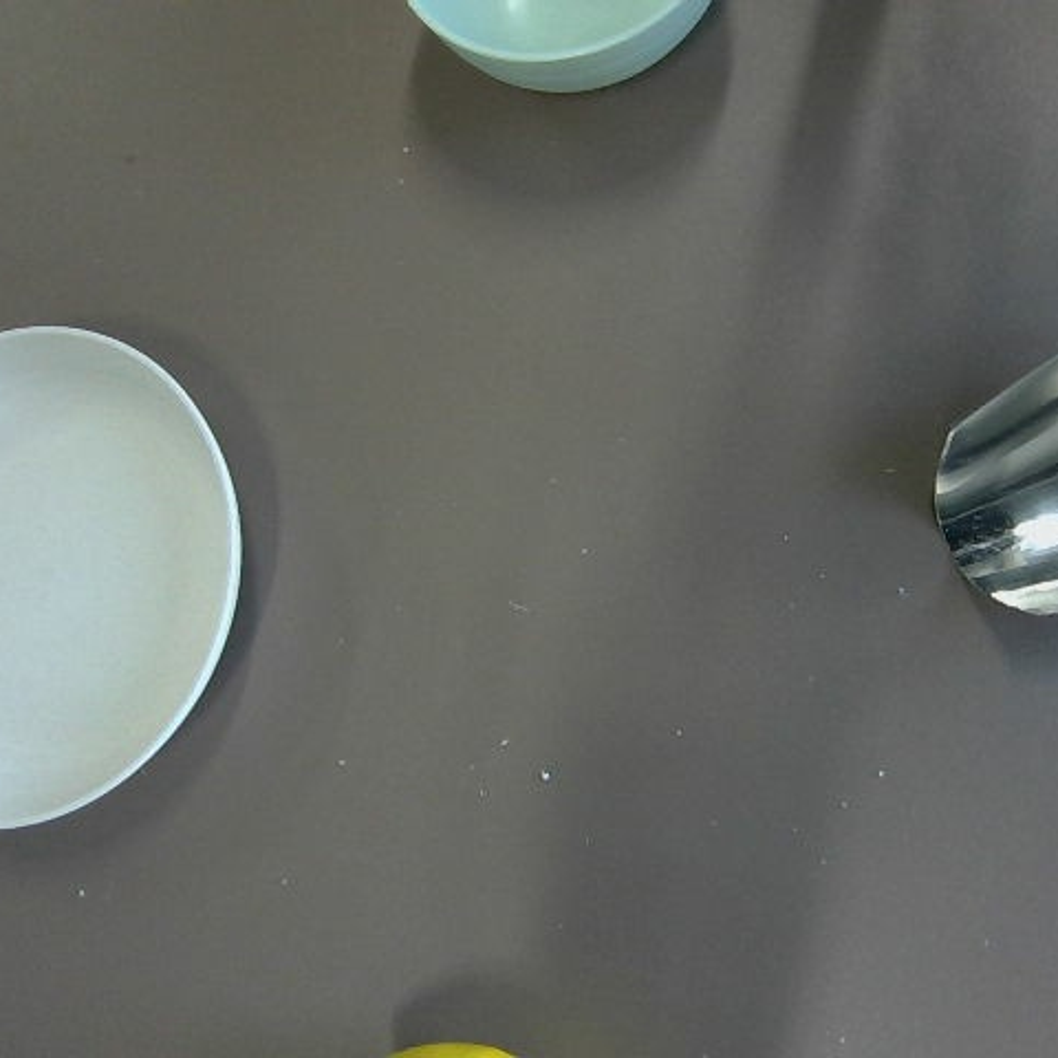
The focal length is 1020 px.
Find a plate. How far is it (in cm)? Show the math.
Position in the image: (73, 505)
Opposite edges: (76, 329), (76, 807)
Apparent span = 807 - 329 = 478 px
True span: about 19.0 cm
Depth = focal length * true span / apparent span = 1020 * 19.0 / 478 = 40.5 cm
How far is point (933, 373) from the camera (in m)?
0.365
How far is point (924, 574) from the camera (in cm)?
35.3
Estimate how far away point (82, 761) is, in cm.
40.0
